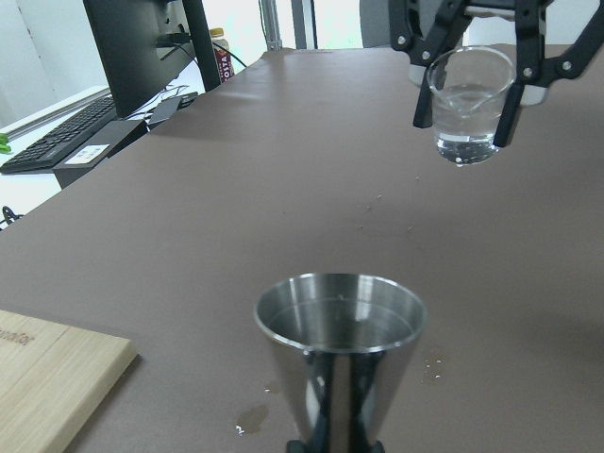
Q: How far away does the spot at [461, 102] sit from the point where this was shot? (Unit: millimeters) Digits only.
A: 279
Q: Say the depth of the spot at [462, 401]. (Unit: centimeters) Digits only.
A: 29.5
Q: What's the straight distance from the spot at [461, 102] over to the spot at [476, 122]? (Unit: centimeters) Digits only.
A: 1.6
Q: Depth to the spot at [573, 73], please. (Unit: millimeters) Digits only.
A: 246
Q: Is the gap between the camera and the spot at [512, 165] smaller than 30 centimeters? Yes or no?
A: No.
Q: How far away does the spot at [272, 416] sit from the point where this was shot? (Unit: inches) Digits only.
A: 11.8
